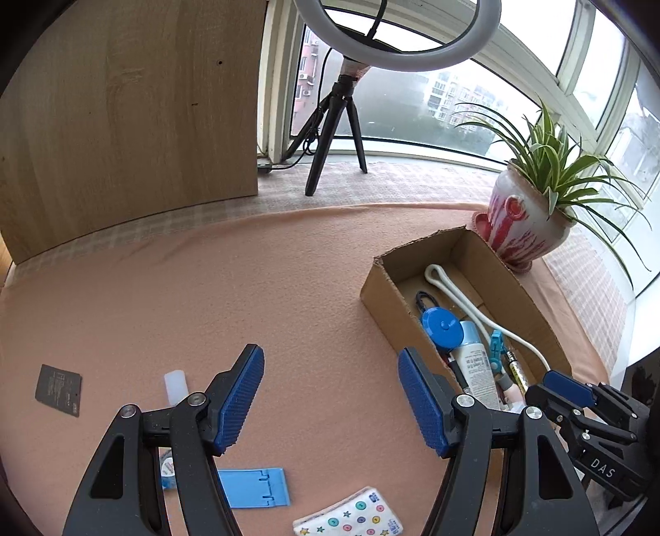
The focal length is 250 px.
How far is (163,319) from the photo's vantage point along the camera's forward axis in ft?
0.73

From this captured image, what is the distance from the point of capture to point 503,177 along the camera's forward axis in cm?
31.3

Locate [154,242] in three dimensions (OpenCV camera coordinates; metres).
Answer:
(-0.235, -0.052, 0.275)

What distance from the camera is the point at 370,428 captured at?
19.9 cm

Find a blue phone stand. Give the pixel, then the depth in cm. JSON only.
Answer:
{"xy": [253, 486], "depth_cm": 14.9}

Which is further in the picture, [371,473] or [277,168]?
[277,168]

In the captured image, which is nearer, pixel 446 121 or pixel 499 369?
pixel 499 369

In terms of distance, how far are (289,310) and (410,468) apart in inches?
7.84

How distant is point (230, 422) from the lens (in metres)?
0.07

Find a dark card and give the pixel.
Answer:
(57, 390)

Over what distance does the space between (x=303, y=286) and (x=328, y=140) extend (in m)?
0.22

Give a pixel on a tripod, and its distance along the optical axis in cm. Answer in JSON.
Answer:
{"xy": [326, 136], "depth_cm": 33.0}

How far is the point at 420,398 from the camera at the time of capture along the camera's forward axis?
0.275ft

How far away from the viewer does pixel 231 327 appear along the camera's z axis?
233mm

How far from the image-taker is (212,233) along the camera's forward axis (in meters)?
0.29

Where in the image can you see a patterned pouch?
(354, 515)

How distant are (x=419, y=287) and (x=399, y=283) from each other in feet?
0.09

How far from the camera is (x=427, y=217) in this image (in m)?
0.40

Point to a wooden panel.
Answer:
(136, 115)

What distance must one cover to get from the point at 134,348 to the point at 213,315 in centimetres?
9.8

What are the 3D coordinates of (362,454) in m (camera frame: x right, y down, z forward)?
(0.028, 0.152, 0.183)

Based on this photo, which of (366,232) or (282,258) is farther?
(366,232)

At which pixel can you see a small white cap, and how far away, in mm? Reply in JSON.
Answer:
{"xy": [175, 385], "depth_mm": 179}
